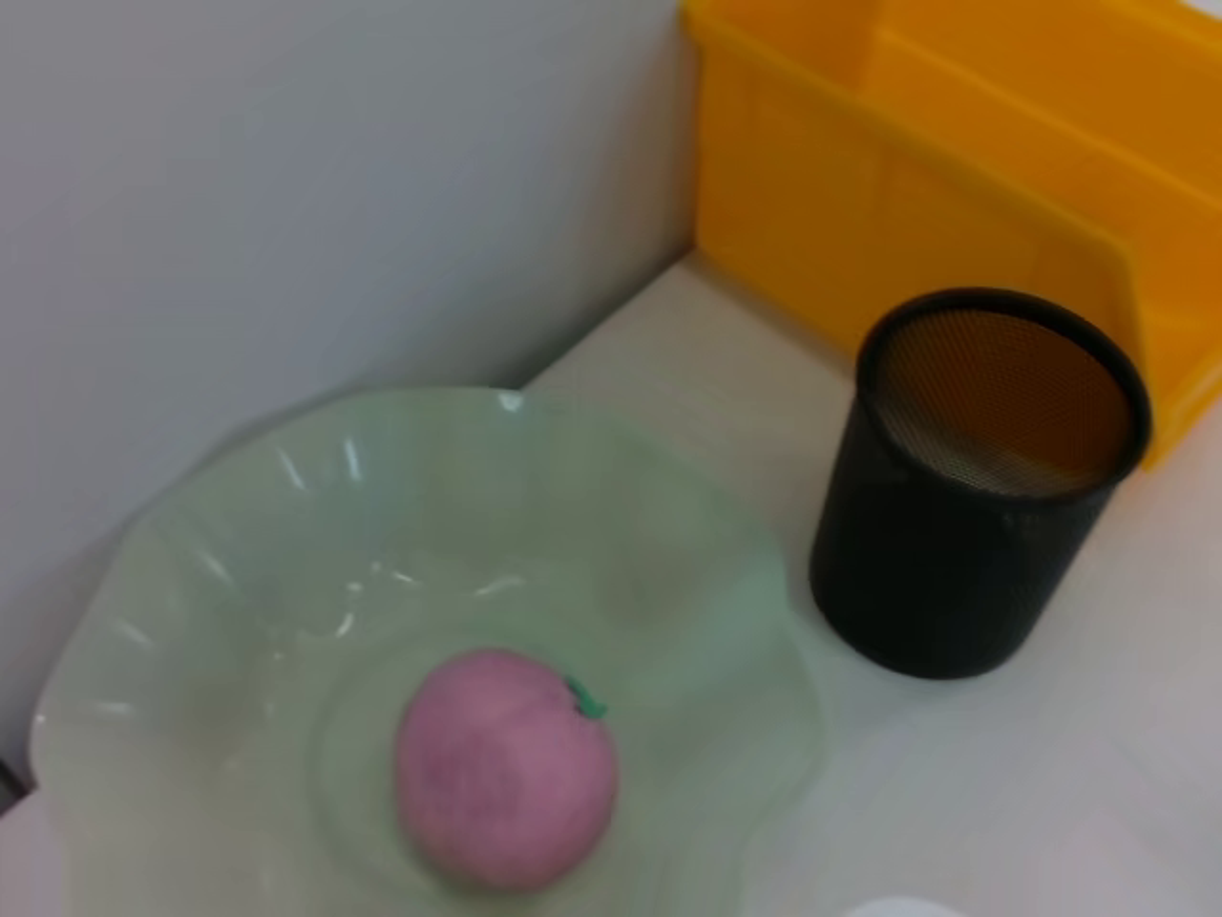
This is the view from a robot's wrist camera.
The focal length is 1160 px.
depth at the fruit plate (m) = 0.401
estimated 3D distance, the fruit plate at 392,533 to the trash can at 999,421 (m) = 0.210
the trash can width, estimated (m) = 0.079
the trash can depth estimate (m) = 0.395
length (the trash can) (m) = 0.127
